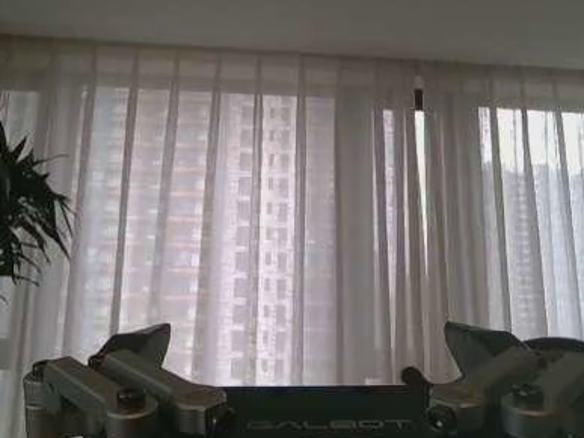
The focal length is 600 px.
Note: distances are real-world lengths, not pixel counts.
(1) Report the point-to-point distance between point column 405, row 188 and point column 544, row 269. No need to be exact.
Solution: 0.7 m
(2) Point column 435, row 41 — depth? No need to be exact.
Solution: 2.5 m
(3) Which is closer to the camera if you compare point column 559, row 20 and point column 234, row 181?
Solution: Point column 559, row 20
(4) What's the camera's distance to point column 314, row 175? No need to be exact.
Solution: 2.7 m
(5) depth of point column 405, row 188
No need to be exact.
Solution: 2.7 m
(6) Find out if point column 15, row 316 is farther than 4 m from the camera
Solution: No
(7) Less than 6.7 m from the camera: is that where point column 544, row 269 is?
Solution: Yes
